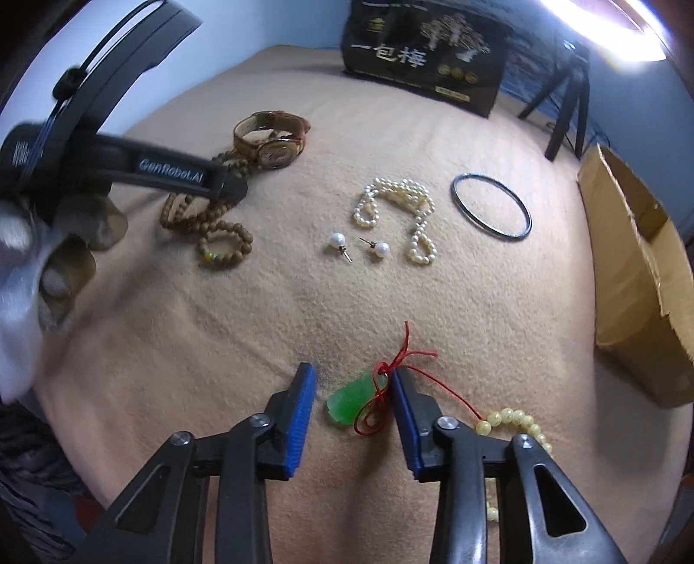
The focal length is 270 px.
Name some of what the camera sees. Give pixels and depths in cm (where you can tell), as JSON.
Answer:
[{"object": "green stone charm", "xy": [354, 399], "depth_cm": 11.5}, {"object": "pearl necklace", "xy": [404, 204]}, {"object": "red cord", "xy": [399, 358]}, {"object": "open cardboard box", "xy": [638, 260]}, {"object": "thin dark bangle", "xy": [490, 206]}]

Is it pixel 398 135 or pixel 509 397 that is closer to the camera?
pixel 509 397

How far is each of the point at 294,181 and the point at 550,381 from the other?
212mm

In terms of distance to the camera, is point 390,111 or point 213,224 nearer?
point 213,224

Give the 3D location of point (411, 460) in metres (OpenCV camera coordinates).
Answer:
(0.018, 0.047, 0.068)

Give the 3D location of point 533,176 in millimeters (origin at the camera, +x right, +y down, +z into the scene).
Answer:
(188, -128, 202)

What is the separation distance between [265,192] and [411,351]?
0.14m

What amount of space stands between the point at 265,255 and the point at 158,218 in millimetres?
109

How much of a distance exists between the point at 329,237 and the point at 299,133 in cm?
10.6

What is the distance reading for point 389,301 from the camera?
0.14 meters

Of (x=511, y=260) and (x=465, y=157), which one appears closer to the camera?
(x=511, y=260)

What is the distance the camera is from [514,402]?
11.3 centimetres

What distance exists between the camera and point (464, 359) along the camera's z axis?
0.403 ft

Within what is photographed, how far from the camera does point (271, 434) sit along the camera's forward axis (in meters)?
0.07

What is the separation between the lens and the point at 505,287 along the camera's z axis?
0.14 metres

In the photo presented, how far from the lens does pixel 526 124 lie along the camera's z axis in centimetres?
27.9

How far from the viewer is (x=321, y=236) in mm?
153

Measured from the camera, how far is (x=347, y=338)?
5.01 inches
